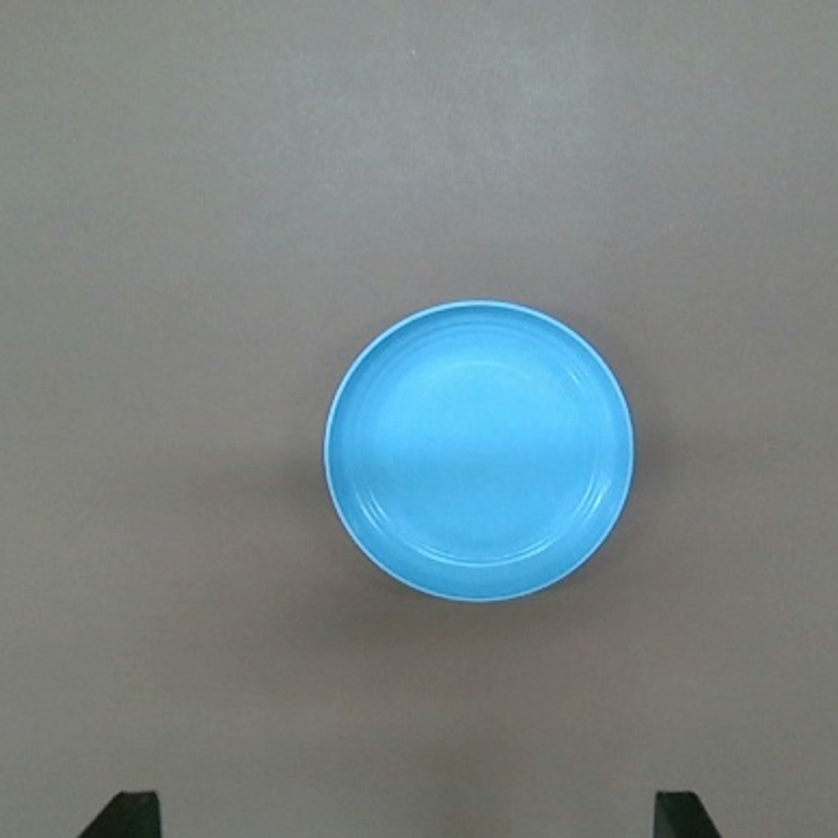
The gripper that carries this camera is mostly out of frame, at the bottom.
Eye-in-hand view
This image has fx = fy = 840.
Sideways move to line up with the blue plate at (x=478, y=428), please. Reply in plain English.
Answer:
The lateral offset of the blue plate from the gripper fingertips is 0.8 in to the right.
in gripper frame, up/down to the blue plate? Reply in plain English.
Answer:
According to the wrist camera, the blue plate sits relative to the claw's center line at 2.8 in up.
